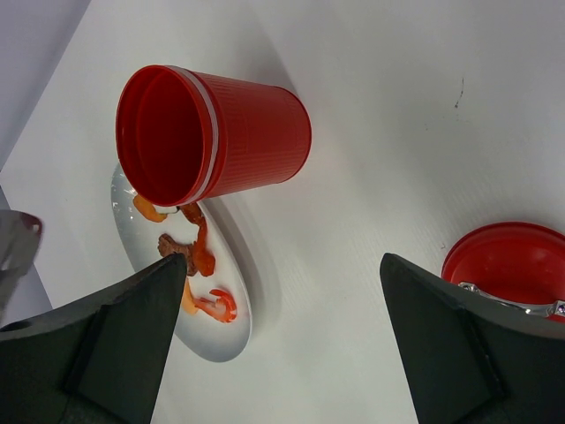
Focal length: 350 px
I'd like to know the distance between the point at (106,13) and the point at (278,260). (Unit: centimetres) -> 42.9 centimetres.
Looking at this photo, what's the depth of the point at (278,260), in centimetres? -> 40.8 centimetres.
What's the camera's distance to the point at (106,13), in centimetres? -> 48.8 centimetres.
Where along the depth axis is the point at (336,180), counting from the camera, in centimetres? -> 34.7 centimetres.
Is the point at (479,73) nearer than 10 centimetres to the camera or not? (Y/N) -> N.
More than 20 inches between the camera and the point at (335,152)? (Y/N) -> N.
